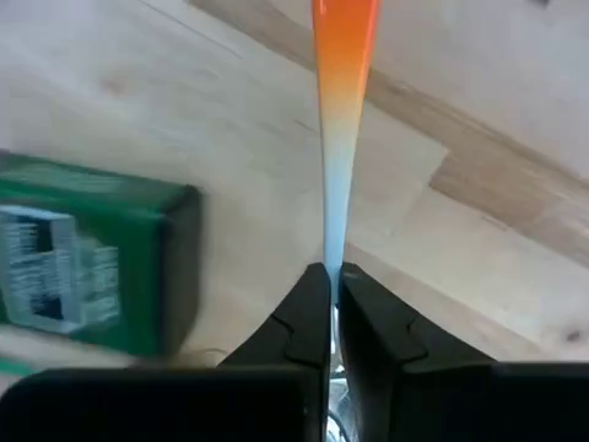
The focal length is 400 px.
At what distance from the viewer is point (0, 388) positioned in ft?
0.663

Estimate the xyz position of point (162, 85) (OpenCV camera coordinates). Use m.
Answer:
(-0.043, -0.045, 0.132)

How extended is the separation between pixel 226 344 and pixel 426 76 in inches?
4.93

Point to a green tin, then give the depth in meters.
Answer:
(58, 265), 0.128 meters

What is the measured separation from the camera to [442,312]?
14.3cm

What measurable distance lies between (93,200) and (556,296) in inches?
6.03

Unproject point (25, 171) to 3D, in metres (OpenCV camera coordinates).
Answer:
(-0.088, -0.016, 0.132)

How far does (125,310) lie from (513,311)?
0.432 feet

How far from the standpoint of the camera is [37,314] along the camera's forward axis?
137mm

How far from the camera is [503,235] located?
0.129 meters

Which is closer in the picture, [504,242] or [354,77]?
[354,77]

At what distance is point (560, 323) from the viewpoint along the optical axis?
0.447 feet

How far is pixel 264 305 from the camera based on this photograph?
155 mm

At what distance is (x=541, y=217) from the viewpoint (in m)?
0.125

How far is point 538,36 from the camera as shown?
10.8 centimetres

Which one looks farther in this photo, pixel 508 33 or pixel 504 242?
pixel 504 242

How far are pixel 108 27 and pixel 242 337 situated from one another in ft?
0.397

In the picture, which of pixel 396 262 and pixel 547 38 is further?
pixel 396 262
